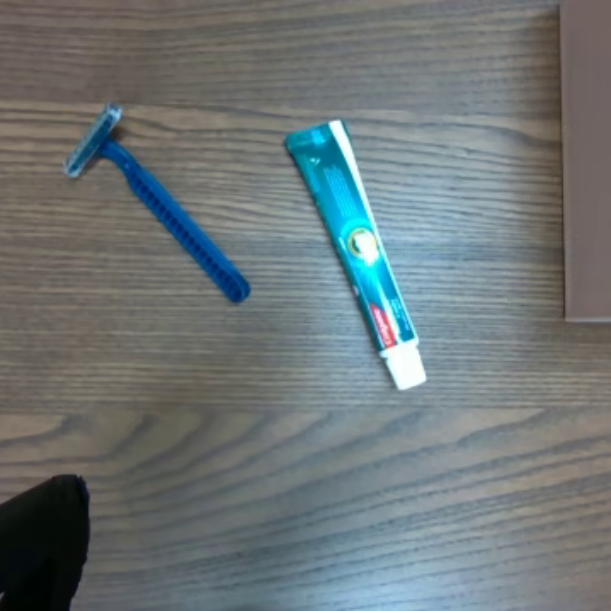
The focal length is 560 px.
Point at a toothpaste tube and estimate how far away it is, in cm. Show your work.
Position in the image: (320, 147)
Endpoints: (312, 128), (415, 385)
Apparent size = √((415 - 312)² + (385 - 128)²) = 277 px
Real size ≈ 14.5 cm
Depth = focal length · real size / apparent size = 560 · 14.5 / 277 = 29.3 cm
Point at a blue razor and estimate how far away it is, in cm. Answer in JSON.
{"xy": [97, 143], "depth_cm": 27.2}
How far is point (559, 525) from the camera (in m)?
0.303
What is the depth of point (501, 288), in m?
0.305
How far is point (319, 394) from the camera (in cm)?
29.1
